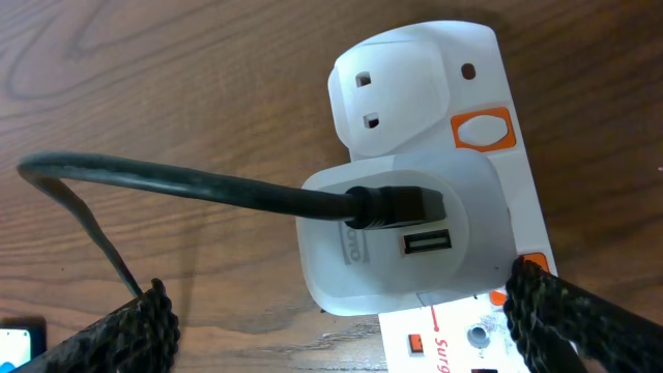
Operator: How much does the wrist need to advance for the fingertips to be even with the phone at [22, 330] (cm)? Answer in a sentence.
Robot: The approach depth from the fingertips to the phone at [22, 330] is about 12.4 cm.
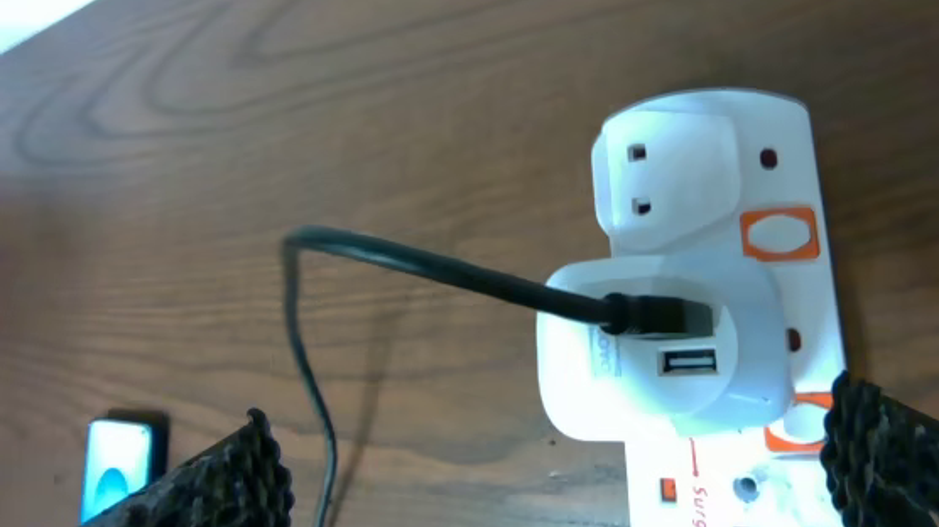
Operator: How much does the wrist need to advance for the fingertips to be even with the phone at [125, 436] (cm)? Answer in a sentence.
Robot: The approach depth from the fingertips to the phone at [125, 436] is about 18.1 cm.
